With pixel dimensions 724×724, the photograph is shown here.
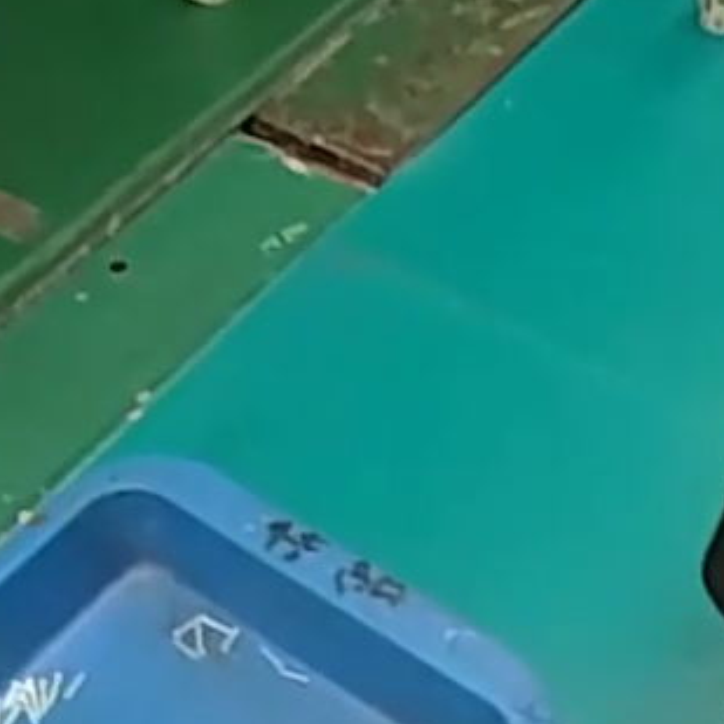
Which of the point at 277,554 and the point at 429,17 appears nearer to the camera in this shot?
the point at 277,554

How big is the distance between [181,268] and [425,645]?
14.5cm

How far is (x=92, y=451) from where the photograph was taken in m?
0.355

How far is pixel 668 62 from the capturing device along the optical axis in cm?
45.7

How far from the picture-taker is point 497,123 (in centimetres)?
43.2

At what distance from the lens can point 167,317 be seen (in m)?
0.385

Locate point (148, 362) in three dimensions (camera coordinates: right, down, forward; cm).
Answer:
(-5.2, 0.1, 37.7)

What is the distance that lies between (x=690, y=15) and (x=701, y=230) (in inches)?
3.17

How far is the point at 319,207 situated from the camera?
410 mm

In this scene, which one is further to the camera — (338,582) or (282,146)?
(282,146)

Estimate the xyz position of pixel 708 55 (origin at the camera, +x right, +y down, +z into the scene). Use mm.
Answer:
(107, -94, 459)

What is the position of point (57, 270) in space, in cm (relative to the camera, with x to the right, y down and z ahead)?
(-7.9, -2.3, 40.5)

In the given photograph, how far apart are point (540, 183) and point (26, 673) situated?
0.656ft

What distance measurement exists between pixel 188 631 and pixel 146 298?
4.11 inches

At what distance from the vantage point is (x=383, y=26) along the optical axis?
45.9cm

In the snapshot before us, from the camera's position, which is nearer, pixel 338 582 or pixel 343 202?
pixel 338 582

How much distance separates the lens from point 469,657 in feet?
0.940

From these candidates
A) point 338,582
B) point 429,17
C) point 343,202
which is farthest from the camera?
point 429,17

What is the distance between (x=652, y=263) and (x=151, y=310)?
0.451 ft

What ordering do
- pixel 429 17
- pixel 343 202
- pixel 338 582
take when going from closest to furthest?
pixel 338 582
pixel 343 202
pixel 429 17

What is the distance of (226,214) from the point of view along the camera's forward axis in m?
0.411

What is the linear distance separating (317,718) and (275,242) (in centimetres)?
14.1

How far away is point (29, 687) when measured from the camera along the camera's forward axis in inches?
12.15
